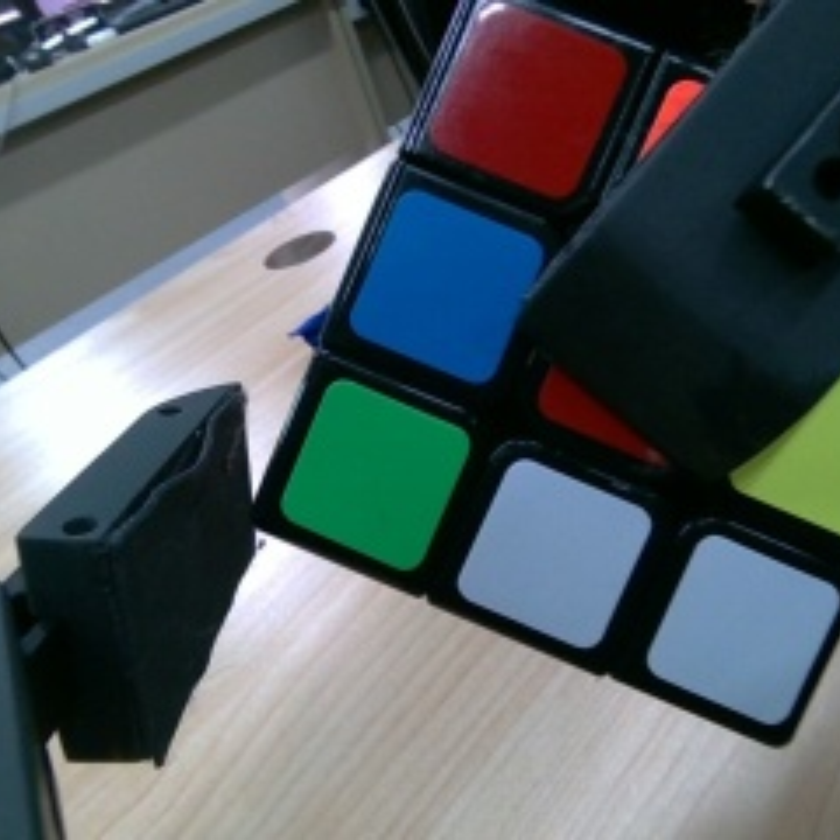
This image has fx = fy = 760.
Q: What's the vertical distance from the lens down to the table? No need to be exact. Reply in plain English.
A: It's 17 centimeters up.
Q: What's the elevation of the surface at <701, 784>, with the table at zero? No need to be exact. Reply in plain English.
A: Its height is 0 centimeters.
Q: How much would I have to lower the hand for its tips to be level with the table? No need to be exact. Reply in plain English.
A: The drop is 10 centimeters.
